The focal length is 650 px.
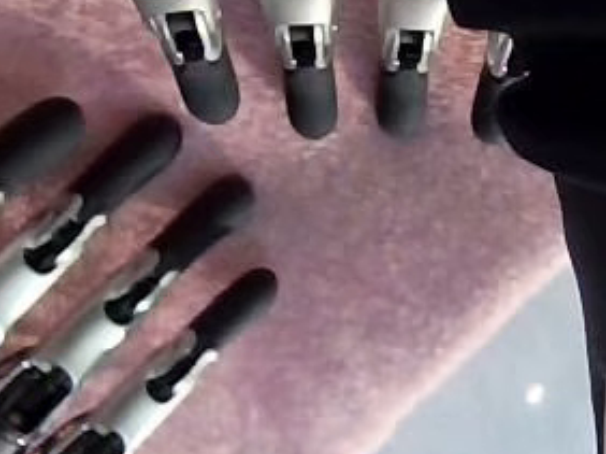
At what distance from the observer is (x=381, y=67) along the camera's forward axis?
7.02 inches

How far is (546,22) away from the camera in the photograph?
69 millimetres

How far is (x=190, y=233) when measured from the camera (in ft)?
0.625

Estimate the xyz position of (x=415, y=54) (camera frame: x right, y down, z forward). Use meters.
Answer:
(0.029, -0.043, 0.166)

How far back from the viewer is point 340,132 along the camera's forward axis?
0.635 ft

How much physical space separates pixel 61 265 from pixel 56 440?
0.046m

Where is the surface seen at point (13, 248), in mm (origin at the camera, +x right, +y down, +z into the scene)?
(-74, 6, 177)

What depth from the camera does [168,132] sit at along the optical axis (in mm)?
193

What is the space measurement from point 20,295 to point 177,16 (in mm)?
80

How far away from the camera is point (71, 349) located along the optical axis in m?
0.171

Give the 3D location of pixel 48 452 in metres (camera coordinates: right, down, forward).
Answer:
(-0.060, 0.054, 0.160)

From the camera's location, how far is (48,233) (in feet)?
0.588

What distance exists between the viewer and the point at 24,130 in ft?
0.570

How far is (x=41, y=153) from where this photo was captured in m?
0.174
